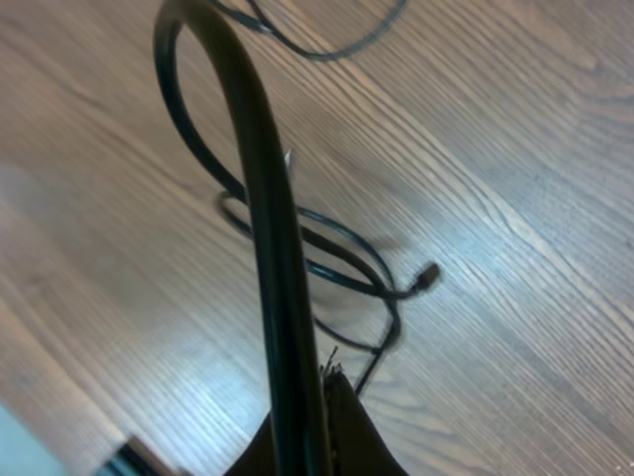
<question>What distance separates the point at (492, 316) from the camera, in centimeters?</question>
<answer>approximately 34.0 centimeters</answer>
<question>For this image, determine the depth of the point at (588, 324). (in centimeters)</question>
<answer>approximately 33.2 centimeters</answer>
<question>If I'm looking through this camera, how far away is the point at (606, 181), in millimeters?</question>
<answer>approximately 325 millimeters</answer>
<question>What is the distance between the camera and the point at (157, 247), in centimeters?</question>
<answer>approximately 36.9 centimeters</answer>
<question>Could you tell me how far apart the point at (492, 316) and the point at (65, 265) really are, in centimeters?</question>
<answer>approximately 36.6 centimeters</answer>
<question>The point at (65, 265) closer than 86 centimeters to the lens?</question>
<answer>yes</answer>
